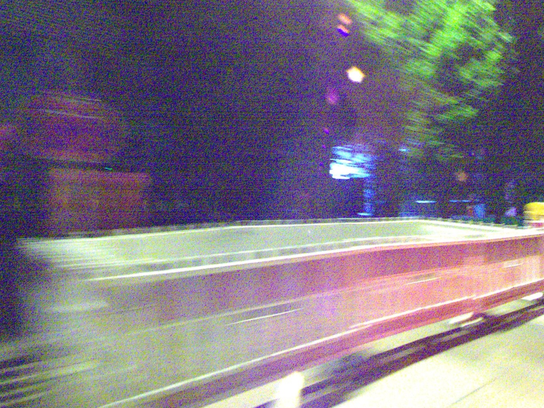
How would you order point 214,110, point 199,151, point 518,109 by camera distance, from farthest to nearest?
point 518,109 > point 199,151 > point 214,110

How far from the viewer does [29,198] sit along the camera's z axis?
19.1 m

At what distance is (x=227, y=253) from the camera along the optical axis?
5.28 meters

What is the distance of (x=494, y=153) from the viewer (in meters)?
12.9

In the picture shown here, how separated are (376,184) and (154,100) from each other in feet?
20.3

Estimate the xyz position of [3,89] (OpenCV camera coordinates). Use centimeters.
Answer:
(-1156, -477, 1872)

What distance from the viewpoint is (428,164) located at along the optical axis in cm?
1091

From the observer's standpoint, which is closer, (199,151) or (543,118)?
(199,151)

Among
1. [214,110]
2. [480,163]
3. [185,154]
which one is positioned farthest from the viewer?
[480,163]

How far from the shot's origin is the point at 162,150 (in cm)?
918

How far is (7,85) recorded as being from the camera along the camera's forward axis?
61.6 feet

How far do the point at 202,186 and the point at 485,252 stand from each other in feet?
19.2

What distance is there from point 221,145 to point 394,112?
4803 millimetres

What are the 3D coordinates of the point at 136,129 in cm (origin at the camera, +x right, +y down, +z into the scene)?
(-682, -363, 2132)

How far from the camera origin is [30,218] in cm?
1833

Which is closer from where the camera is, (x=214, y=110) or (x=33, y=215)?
(x=214, y=110)

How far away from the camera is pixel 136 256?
4711mm

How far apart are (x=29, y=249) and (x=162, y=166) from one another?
3.02 metres

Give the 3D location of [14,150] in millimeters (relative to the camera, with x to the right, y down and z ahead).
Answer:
(-11344, -2279, 19115)

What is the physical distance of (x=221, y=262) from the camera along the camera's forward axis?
8.13 meters

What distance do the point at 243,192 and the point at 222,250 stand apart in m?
3.55

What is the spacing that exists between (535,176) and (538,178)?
2131 millimetres

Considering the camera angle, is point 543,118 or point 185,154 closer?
point 185,154
